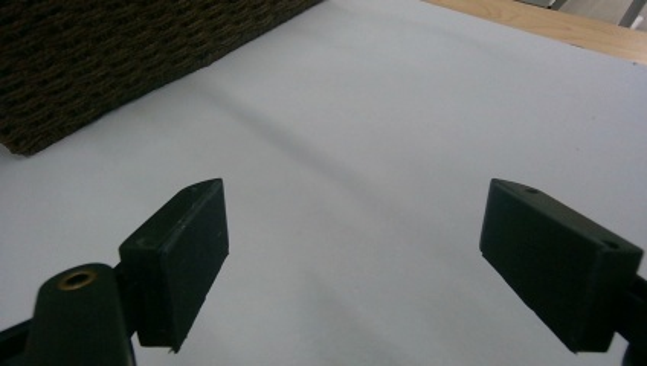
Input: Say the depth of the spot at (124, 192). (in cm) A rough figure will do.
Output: 25
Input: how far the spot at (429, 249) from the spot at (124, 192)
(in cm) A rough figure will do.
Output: 23
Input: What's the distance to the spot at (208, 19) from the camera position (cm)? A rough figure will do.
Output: 33
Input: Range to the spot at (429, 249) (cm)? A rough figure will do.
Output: 20
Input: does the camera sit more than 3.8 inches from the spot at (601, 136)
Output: Yes.
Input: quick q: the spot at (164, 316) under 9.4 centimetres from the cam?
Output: Yes.
